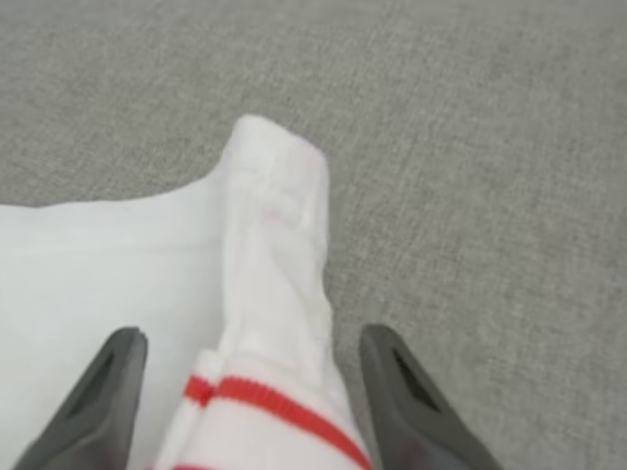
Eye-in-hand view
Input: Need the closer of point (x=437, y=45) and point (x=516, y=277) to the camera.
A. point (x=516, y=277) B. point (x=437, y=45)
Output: A
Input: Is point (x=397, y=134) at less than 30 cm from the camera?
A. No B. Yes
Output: B
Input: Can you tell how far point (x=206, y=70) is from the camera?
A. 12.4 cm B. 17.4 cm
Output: B
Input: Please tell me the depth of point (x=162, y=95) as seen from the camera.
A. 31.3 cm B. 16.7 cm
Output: B
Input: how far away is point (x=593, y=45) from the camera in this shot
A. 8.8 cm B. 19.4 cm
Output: B
